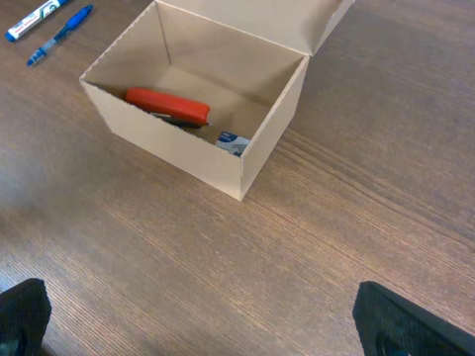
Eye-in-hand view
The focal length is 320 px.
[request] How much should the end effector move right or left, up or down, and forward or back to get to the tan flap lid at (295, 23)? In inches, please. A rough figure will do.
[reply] right: 4, up: 3 and forward: 12
